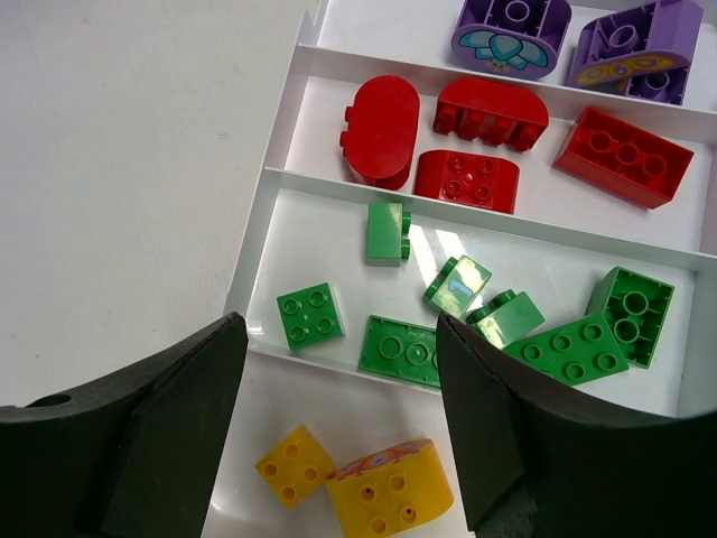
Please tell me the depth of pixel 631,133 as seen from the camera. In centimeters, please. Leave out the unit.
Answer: 25.0
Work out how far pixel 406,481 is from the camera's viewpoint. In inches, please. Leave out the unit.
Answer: 8.7
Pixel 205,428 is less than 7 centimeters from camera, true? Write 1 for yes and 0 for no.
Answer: 0
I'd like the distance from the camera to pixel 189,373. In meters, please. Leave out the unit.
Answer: 0.101
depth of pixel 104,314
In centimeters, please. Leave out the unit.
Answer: 28.8
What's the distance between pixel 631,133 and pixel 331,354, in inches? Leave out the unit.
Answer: 8.6
